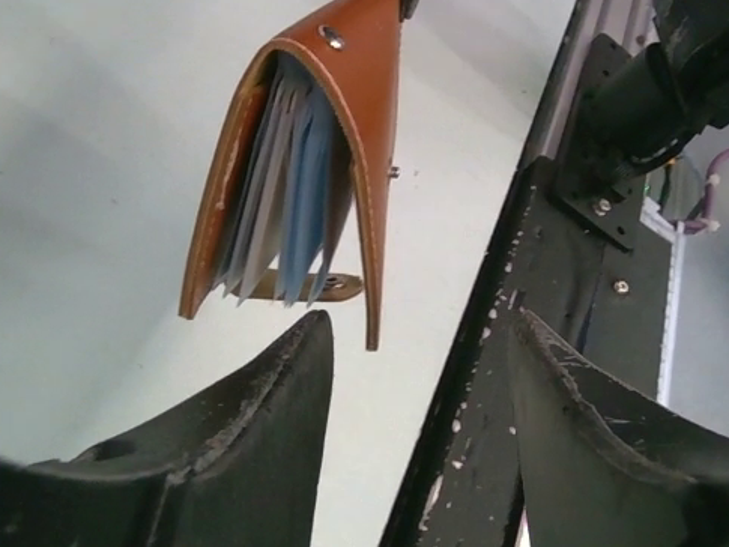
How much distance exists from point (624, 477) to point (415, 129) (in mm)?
326

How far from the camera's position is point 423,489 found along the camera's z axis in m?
0.284

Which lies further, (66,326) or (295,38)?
(66,326)

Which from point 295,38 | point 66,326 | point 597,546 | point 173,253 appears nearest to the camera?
point 597,546

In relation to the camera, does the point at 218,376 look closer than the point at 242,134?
No

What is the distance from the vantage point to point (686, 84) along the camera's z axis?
0.362m

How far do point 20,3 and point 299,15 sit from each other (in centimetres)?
13.9

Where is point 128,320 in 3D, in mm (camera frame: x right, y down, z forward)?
(-90, 18, 258)

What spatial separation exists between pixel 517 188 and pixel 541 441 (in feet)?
1.022

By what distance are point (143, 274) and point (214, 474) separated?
212mm

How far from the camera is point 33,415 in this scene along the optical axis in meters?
0.232

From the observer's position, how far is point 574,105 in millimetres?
442

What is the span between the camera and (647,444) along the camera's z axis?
2.80 inches

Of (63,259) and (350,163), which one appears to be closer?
(350,163)

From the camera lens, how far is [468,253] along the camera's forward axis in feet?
1.150

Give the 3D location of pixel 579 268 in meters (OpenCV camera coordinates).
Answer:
(0.131, -0.003, 0.382)

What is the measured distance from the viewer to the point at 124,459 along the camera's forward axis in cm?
7.0

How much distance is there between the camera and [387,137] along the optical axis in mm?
147

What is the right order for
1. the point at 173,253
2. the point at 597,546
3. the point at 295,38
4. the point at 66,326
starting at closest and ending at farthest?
the point at 597,546 → the point at 295,38 → the point at 66,326 → the point at 173,253

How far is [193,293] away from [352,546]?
0.158 meters

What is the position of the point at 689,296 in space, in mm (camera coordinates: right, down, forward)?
(221, 16, 420)

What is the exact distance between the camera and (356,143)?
0.424 feet

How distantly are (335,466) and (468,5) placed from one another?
1.089ft
